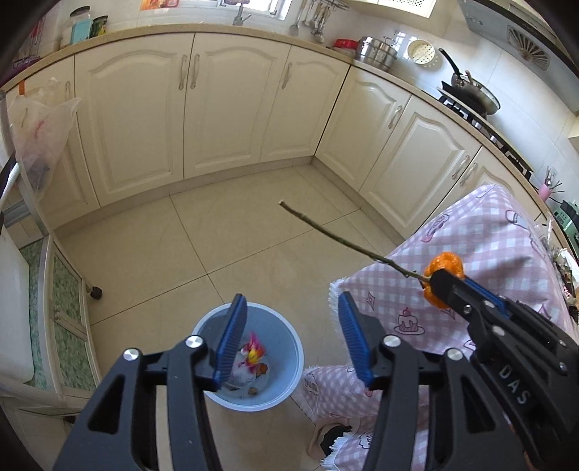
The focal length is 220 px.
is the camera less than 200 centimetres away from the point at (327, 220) Yes.
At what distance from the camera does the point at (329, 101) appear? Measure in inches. Looks like 42.6 inches.
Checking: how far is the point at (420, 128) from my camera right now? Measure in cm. It's about 82.1 centimetres away.
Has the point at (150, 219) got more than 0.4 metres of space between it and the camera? Yes.
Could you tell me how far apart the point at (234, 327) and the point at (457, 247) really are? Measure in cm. approx 27.7 centimetres
